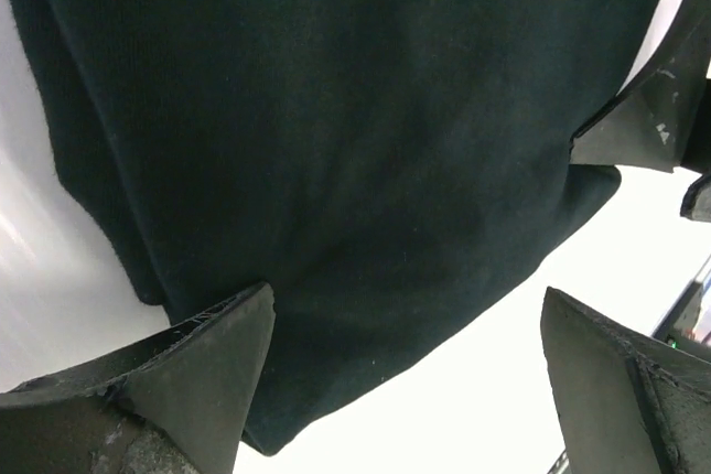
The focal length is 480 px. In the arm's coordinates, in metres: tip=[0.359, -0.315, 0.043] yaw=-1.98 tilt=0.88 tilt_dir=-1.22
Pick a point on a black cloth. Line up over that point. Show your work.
Black cloth: pixel (314, 121)
Going straight down, the gripper lands at: (358, 272)
Error right in the picture ≈ -0.017 m
Error up in the picture ≈ 0.052 m
Picture right, in the arm's axes = (cos(yaw), sin(yaw)) = (cos(-1.98), sin(-1.98)) = (-0.398, -0.917)
Picture up, in the arm's axes = (-sin(yaw), cos(yaw)) = (0.917, -0.398)
Move = error right × picture right + error up × picture up = -0.017 × (-0.398, -0.917) + 0.052 × (0.917, -0.398) = (0.054, -0.005) m
New position = tip + move = (0.359, -0.315) + (0.054, -0.005) = (0.413, -0.320) m
Distance to move = √(0.054² + (-0.005)²) = 0.054 m
Lined up before moving (within 0.02 m)? 0.054 ≥ 0.02, so no
